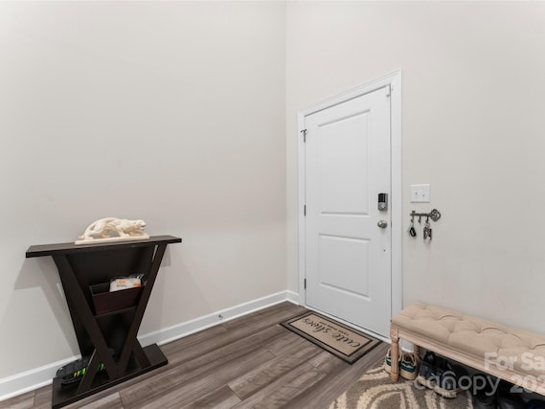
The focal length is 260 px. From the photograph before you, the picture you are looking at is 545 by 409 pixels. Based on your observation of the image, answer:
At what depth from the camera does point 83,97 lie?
1771 millimetres

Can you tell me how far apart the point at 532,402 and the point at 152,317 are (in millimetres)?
2378

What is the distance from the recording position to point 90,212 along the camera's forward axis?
1792 mm

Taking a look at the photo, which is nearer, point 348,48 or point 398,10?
point 398,10

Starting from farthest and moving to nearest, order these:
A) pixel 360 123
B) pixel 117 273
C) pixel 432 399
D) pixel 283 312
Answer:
pixel 283 312, pixel 360 123, pixel 117 273, pixel 432 399

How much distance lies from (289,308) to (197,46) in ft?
8.74

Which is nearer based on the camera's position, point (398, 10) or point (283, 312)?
point (398, 10)

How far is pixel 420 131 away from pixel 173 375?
2.37 m

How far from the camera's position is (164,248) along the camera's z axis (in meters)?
1.75

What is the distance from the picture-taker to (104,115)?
72.7 inches

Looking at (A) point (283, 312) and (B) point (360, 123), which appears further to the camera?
(A) point (283, 312)

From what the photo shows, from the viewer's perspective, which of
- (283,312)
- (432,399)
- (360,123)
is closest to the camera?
(432,399)

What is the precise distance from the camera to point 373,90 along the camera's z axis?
2111 millimetres

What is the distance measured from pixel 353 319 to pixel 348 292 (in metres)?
0.23

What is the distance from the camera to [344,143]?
2346 millimetres

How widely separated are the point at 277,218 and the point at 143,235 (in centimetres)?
143

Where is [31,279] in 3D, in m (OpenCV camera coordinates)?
(-1.48, 0.46, 1.61)

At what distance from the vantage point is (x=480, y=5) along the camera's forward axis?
157 centimetres

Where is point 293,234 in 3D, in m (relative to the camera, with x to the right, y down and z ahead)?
(0.24, 0.34, 2.90)

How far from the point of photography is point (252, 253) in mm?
2660

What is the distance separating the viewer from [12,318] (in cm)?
156

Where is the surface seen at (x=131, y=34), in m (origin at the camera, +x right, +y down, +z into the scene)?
(-1.05, -1.27, 1.96)

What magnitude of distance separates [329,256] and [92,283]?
1.93m
